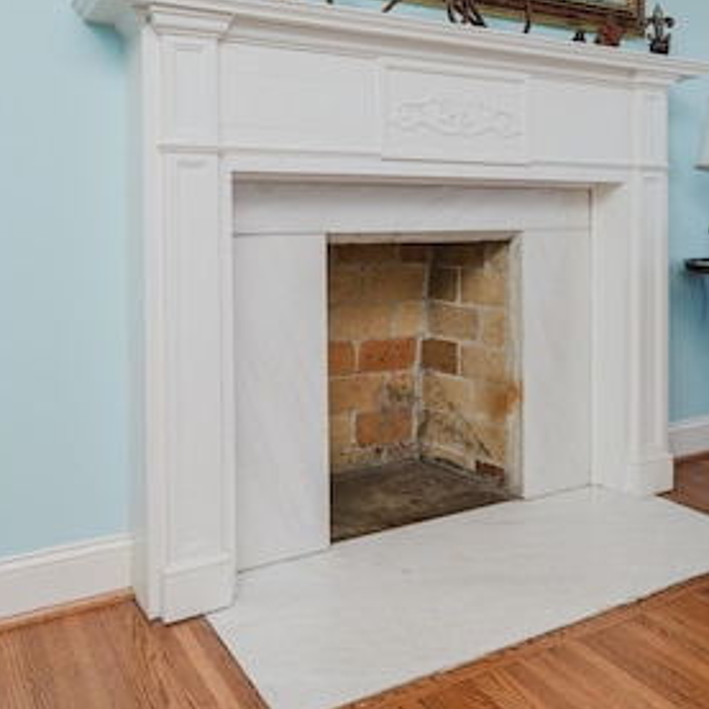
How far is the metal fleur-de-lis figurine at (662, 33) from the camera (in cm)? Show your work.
Endpoints: (659, 3), (651, 53)
True span ~ 16.7 cm
Span in pixels = sqrt((659 - 651)**2 + (53 - 3)**2) = 51 px
Focal length ~ 780 px
Distance from the camera = focal length * true span / span in pixels = 780 * 16.7 / 51 = 255.4 cm
